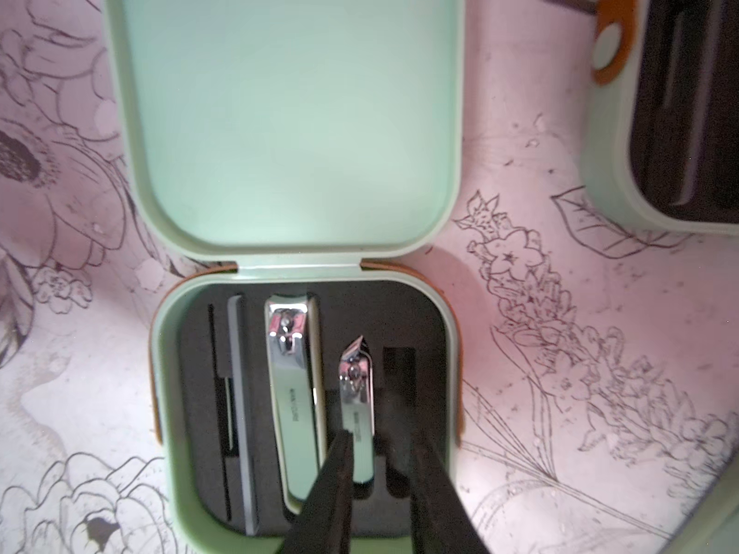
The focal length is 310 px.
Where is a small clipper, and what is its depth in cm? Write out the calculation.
Pixel: (355, 364)
Edges: (354, 340), (359, 483)
Span in pixels = √((359 − 354)² + (483 − 340)²) = 143 px
Actual span ≈ 5.5 cm
Distance = focal length × actual span ÷ span in pixels = 310 × 5.5 ÷ 143 = 11.9 cm
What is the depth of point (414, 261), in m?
0.122
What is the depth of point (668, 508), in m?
0.133
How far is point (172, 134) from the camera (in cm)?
10.5
